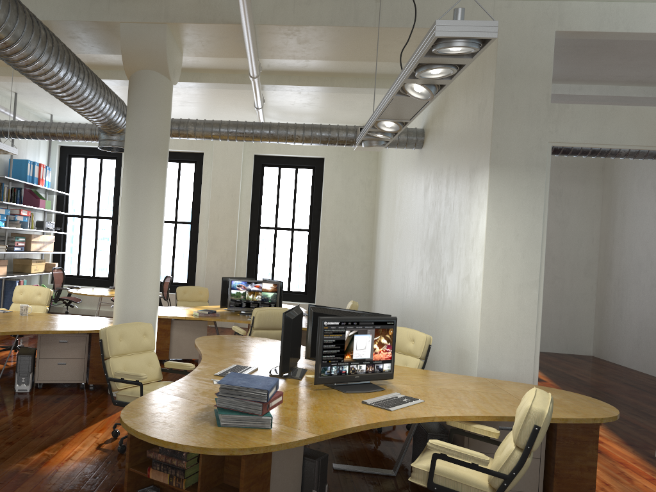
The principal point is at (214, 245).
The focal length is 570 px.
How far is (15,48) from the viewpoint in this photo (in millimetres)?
4950

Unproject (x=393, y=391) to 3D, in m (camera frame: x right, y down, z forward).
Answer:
(1.38, 1.12, 4.39)

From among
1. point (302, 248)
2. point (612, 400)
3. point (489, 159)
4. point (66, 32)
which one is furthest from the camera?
point (302, 248)

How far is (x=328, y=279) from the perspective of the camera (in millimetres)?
12684

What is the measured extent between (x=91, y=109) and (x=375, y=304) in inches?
289

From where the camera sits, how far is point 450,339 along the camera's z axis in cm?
663

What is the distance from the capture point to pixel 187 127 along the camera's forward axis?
8892 mm

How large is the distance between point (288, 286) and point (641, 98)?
23.9ft

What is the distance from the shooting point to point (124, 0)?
6.17 m

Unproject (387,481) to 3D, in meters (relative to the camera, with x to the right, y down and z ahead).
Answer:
(1.37, 1.86, 4.49)

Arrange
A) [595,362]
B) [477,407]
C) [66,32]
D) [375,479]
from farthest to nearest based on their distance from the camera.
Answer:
[595,362] > [66,32] > [375,479] > [477,407]

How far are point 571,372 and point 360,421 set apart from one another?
27.5 ft

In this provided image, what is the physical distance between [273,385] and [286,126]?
19.8ft

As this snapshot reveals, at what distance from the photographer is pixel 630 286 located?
430 inches

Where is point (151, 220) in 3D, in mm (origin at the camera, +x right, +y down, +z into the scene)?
(-715, -294, 6446)

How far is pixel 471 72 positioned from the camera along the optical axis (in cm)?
650

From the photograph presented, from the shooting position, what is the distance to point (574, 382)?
29.5ft

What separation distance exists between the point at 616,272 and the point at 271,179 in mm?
11231

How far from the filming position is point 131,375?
15.3ft

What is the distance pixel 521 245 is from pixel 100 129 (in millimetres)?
5618

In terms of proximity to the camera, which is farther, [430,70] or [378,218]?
[378,218]

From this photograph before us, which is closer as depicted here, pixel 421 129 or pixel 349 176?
pixel 421 129

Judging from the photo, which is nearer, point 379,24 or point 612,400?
point 379,24
